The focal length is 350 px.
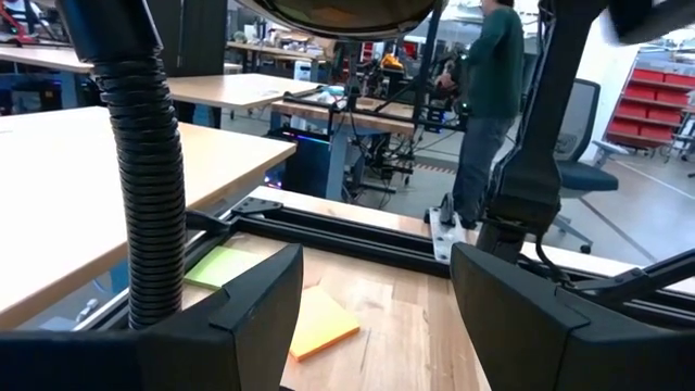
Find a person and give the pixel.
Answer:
(494, 87)

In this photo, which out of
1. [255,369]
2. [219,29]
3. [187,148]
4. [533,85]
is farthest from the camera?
[219,29]

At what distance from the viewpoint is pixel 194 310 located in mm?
65

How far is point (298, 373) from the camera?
297 millimetres

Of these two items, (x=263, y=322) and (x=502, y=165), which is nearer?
(x=263, y=322)

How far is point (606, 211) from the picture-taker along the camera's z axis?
3.16m

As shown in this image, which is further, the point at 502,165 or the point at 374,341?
the point at 502,165

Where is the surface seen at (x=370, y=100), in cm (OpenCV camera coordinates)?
(13.3, -61.4, 221.0)

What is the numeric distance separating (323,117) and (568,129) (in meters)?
1.74

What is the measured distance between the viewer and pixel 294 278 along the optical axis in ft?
0.30

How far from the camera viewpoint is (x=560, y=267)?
49.7cm

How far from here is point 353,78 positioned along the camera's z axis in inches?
75.32

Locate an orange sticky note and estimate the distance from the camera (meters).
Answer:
(320, 327), 0.345 meters

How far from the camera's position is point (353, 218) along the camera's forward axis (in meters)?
0.59

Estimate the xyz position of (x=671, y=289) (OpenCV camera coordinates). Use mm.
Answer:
(450, 127, 486)

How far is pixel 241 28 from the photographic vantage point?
169.55 inches

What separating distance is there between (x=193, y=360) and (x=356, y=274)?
16.05 inches

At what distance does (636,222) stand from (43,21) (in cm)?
528.7

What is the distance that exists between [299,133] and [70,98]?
4.532 ft
